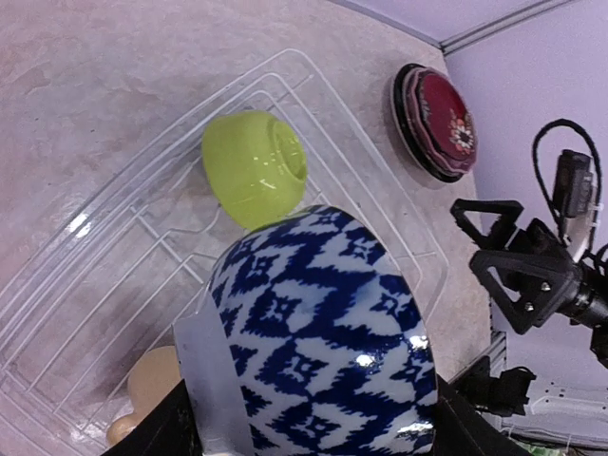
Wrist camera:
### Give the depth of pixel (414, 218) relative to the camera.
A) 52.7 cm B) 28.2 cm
A

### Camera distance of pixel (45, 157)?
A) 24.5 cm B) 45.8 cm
A

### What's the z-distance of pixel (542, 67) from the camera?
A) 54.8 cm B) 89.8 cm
A

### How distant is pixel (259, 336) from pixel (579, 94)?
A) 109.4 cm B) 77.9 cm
B

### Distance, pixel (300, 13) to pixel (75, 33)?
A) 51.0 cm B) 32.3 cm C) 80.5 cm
B

